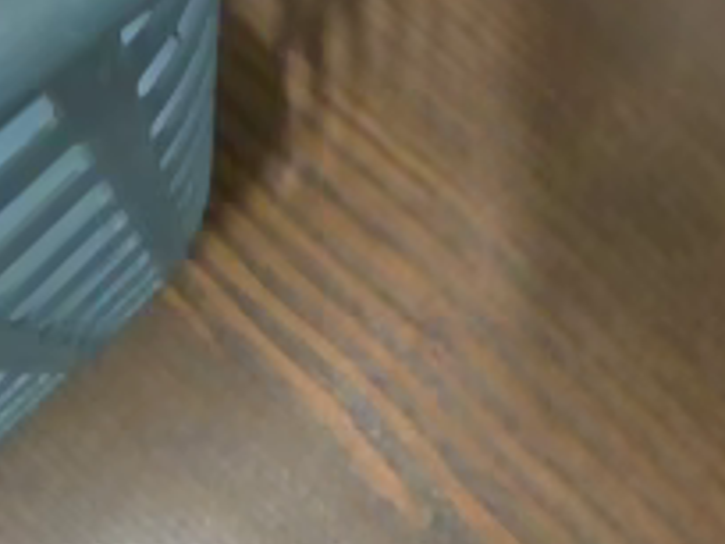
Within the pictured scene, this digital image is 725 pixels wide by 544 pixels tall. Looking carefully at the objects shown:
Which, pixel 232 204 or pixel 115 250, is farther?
pixel 232 204

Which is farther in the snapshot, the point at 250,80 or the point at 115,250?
the point at 250,80

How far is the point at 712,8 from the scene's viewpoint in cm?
36.0

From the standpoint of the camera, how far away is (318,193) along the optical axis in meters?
0.349

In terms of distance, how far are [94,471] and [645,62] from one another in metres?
0.203

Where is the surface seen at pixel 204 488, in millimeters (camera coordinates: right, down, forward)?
(-43, 60, 334)

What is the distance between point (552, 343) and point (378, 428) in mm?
57

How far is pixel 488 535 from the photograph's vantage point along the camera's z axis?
1.087 ft

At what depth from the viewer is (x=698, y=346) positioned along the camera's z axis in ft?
1.119

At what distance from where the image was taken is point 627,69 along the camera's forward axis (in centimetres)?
35.7

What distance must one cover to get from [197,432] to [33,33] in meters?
0.255

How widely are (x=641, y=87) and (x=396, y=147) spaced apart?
8.0 cm

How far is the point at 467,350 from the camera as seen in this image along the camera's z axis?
13.41 inches

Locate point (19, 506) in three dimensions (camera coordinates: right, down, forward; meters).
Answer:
(-0.091, 0.064, 0.333)

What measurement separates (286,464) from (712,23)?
19.1cm

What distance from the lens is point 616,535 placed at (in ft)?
1.086

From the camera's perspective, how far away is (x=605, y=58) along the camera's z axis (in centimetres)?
35.7

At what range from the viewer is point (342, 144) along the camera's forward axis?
0.351 meters

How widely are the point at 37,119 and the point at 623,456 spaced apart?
0.799 feet

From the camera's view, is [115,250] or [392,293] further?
[392,293]

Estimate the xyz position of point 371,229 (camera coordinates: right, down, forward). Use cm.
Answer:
(0.4, -1.3, 34.7)
